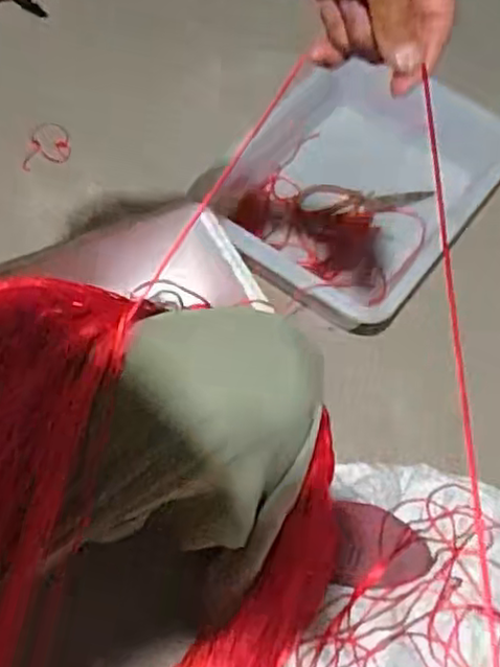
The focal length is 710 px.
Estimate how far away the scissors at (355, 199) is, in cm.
101.4
